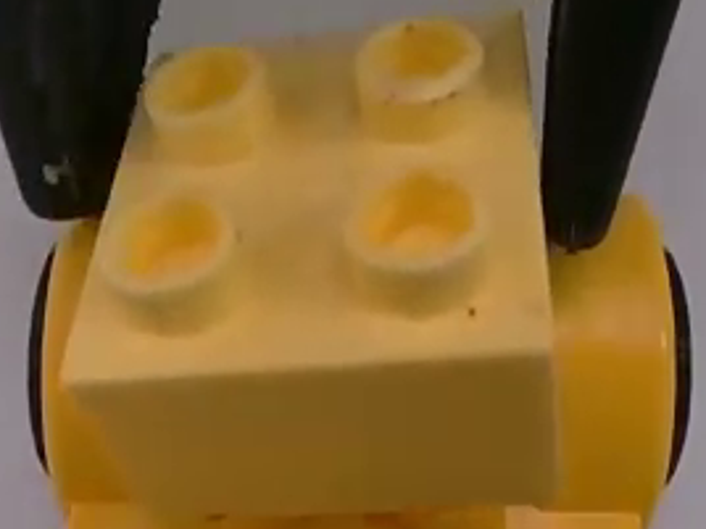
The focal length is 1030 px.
i need the depth for the spot at (378,85) Answer: Approx. 3.1 in.
Camera-to-spot at (475,143) range? Answer: Approx. 3.0 in.
How do the spot at (125,522) and the spot at (206,359) compare, which is closer to the camera? Answer: The spot at (206,359).
What's the 3D distance the spot at (125,522) to the spot at (591,114)? Answer: Approx. 2.1 in.
How much distance lies between the spot at (206,359) and the spot at (475,143), point to point? Answer: Approx. 1.0 in.
From where this photo was taken, how far away is the spot at (267,472)? Answer: Approx. 3.0 in.
